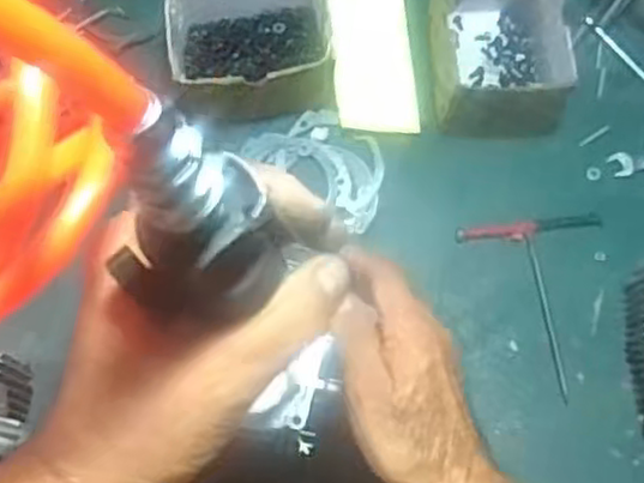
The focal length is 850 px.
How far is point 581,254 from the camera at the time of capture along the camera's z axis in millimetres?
779

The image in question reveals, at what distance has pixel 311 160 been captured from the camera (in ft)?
2.588

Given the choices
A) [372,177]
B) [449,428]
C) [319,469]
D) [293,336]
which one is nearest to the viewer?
[293,336]

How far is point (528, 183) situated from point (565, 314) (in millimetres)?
122

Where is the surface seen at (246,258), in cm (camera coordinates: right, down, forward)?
(-2.4, 0.5, 27.0)

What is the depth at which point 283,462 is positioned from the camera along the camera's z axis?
711 mm

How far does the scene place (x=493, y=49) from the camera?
0.829 meters

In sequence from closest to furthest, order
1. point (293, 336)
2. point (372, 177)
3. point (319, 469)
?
point (293, 336) → point (319, 469) → point (372, 177)

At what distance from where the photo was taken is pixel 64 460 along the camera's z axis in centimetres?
29.3

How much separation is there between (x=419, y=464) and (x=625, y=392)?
1.166 ft

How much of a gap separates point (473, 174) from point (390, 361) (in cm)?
35.5

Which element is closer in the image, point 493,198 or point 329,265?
point 329,265

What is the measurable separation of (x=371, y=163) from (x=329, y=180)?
4.4 cm

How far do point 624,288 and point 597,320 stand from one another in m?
0.037

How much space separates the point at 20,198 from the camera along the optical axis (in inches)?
7.93

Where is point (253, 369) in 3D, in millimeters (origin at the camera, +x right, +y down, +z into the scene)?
(-24, 43, 294)

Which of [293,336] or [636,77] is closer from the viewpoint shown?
[293,336]

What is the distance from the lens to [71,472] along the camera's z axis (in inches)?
11.55

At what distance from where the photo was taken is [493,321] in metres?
0.762

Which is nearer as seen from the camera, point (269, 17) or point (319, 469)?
point (319, 469)

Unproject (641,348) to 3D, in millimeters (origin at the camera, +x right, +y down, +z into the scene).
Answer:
(260, 85, 723)

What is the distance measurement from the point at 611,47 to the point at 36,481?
0.693 metres

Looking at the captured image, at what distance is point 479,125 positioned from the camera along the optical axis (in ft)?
2.567
